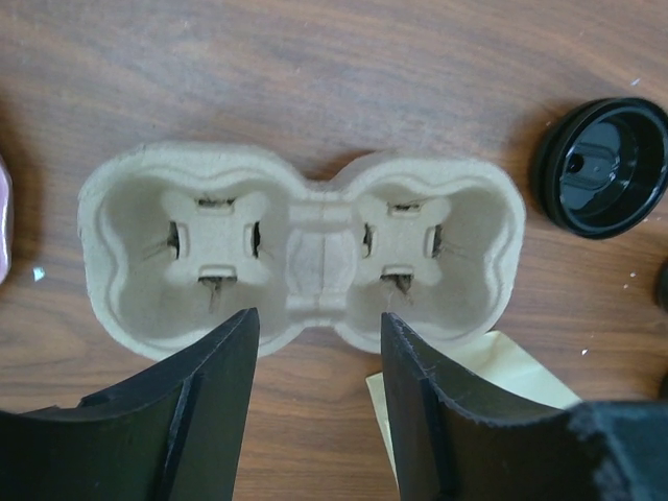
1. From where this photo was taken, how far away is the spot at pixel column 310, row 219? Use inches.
7.8 in
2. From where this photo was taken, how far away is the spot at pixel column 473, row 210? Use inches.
8.9 in
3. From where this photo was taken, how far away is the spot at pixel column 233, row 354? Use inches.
4.4 in
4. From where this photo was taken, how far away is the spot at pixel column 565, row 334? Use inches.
13.0 in
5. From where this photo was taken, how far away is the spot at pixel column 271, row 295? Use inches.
8.9 in
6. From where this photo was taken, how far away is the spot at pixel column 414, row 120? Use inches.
10.2 in
